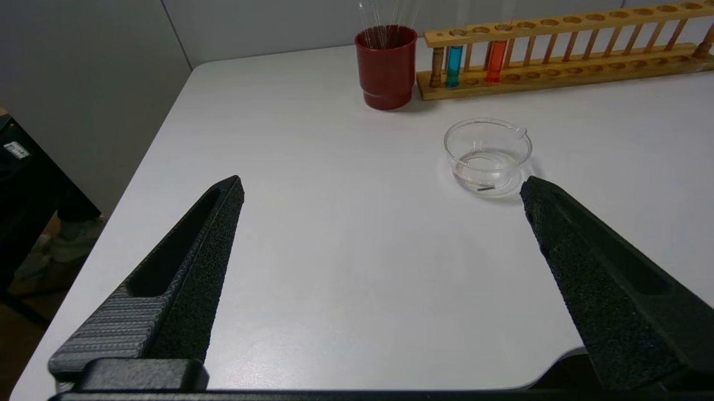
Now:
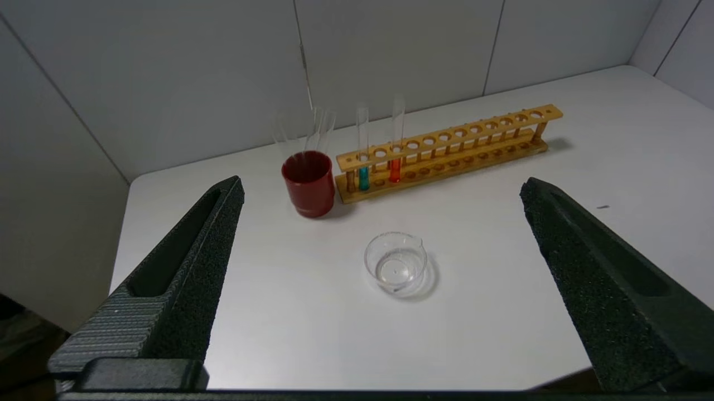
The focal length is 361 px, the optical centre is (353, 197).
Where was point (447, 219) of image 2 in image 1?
[559, 127]
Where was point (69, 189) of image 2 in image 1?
[137, 69]
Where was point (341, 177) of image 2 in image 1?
[424, 72]
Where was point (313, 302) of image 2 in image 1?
[370, 189]
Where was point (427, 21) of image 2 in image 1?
out of view
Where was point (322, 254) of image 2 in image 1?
[389, 144]
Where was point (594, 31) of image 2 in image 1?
out of view
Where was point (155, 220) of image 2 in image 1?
[209, 97]
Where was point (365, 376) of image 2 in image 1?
[425, 276]
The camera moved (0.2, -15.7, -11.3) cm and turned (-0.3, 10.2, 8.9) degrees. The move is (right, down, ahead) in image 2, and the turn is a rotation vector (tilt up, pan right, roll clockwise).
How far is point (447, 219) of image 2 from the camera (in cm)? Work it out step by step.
Match in image 1: (559, 127)
Lens distortion: small
With the camera's turn undone = (559, 127) rotated by (0.3, -10.2, -8.9) degrees = (469, 106)
Parallax in y = 106 - 219 = -113 px
Pixels from centre = 106 - 197 = -91 px
Depth = (focal length * move down - pixels from centre * move ahead) / parallax = (361 * (-15.7) - (-91) * (-11.3)) / (-113) = (-5667.7 - 1028.3) / (-113) = -6696 / (-113) = 59.3 cm
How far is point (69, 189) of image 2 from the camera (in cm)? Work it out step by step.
Match in image 1: (137, 69)
Lens distortion: small
With the camera's turn undone = (137, 69) rotated by (0.3, -10.2, -8.9) degrees = (17, 94)
Parallax in y = 94 - 189 = -95 px
Pixels from centre = 94 - 197 = -103 px
Depth = (focal length * move down - pixels from centre * move ahead) / parallax = (361 * (-15.7) - (-103) * (-11.3)) / (-95) = (-5667.7 - 1163.9) / (-95) = -6831.6 / (-95) = 71.9 cm
